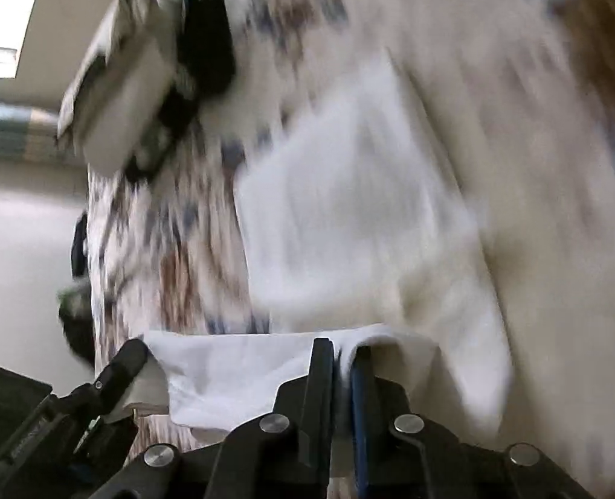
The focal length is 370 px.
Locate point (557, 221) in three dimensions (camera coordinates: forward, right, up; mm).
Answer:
(160, 129, 15)

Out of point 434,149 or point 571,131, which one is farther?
point 434,149

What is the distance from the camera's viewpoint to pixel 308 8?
34.1 centimetres

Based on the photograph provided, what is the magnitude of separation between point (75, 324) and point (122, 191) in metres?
1.429

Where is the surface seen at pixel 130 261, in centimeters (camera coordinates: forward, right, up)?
(65.2, -34.0, -2.2)

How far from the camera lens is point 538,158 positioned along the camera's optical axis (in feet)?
0.551

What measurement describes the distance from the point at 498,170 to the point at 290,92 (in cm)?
23.3

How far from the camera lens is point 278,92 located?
36.1 centimetres

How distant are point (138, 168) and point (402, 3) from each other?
0.524 m

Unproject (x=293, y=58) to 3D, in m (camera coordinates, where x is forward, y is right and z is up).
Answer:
(0.349, -0.017, 0.199)

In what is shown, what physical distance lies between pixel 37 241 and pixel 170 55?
2071 millimetres

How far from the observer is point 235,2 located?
0.482 m

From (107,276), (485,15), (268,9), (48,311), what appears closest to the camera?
(485,15)

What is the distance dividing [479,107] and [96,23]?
197.3cm

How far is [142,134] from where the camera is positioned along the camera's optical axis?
21.06 inches

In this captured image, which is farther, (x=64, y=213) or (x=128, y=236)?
(x=64, y=213)

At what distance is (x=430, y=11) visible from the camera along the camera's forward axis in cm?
22.5

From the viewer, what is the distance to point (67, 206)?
2053mm

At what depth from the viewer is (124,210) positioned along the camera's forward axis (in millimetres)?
718

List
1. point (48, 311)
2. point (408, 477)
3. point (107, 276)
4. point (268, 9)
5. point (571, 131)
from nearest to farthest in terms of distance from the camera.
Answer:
point (408, 477) → point (571, 131) → point (268, 9) → point (107, 276) → point (48, 311)

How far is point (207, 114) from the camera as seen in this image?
0.478 metres

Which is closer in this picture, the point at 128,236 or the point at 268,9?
the point at 268,9

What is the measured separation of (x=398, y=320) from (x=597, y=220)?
0.420ft
